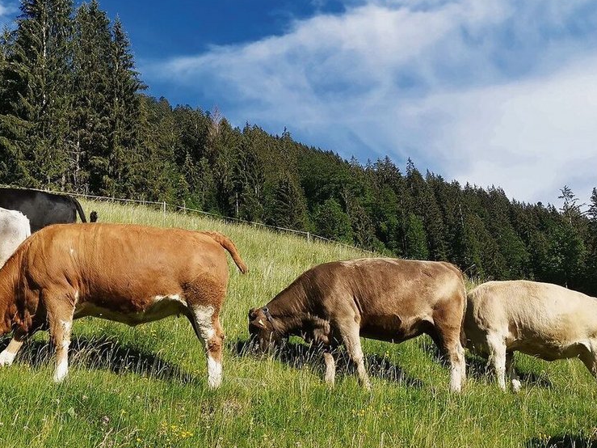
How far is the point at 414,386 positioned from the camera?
8169 millimetres

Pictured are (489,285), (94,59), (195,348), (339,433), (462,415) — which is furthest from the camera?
(94,59)

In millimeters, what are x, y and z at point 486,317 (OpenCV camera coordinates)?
(3329, 1680, 9477)

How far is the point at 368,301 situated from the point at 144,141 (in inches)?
1709

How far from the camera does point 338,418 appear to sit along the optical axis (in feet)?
19.0

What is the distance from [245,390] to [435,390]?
110 inches

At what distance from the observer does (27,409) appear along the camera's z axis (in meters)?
4.42

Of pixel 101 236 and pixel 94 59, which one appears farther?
pixel 94 59

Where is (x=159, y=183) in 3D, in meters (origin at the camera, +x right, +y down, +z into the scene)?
(-13.24, -3.81, 48.97)

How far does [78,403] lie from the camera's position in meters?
4.88

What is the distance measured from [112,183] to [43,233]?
3927 cm

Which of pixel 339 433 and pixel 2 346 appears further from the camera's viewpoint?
pixel 2 346

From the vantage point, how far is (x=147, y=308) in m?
6.13

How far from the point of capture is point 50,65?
3950 centimetres

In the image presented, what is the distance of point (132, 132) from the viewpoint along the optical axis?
46768 millimetres

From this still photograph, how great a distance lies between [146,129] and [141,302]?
45850 millimetres

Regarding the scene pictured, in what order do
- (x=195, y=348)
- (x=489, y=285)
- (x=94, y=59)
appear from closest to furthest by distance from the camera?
(x=195, y=348) < (x=489, y=285) < (x=94, y=59)

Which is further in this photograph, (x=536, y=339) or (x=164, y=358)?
(x=536, y=339)

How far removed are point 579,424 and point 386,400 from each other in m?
2.79

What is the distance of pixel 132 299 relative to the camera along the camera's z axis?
6028 mm

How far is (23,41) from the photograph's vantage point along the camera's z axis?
38845 mm

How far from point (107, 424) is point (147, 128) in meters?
47.9

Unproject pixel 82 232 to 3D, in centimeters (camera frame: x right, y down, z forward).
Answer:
(-268, 11, 630)
